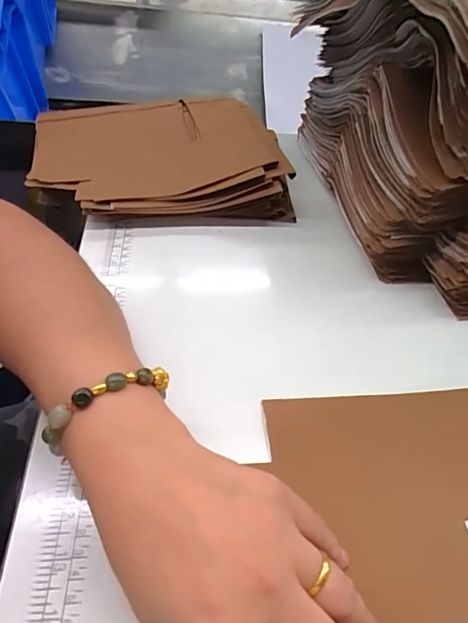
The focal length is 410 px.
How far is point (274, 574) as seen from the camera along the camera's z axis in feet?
0.566

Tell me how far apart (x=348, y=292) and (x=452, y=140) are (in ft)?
0.483

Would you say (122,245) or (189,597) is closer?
(189,597)

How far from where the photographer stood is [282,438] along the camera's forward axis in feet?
0.941

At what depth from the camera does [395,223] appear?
361mm

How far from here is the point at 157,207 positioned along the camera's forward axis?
1.313ft

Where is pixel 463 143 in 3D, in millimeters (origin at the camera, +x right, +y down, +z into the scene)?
(180, -131, 321)

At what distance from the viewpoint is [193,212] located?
16.20 inches

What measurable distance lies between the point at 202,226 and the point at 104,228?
96 millimetres

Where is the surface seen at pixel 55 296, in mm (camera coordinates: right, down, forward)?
(-112, -9, 257)

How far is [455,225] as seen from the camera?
0.351m

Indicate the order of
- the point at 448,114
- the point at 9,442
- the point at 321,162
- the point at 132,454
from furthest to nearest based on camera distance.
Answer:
the point at 321,162 > the point at 9,442 > the point at 448,114 > the point at 132,454

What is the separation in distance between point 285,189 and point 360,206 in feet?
0.270

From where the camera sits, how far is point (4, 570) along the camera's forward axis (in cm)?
21.2

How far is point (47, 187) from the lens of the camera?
40.6 cm

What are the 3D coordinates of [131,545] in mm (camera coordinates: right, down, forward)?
(-45, 104, 182)

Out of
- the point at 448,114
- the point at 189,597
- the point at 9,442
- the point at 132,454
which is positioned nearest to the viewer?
the point at 189,597

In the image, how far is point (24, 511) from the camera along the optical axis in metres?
0.228

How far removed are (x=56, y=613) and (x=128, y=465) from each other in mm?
88

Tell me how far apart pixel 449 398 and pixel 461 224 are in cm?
15.0

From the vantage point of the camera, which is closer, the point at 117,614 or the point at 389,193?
the point at 117,614

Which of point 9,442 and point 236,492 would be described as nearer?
point 236,492

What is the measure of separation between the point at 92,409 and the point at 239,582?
0.104 meters
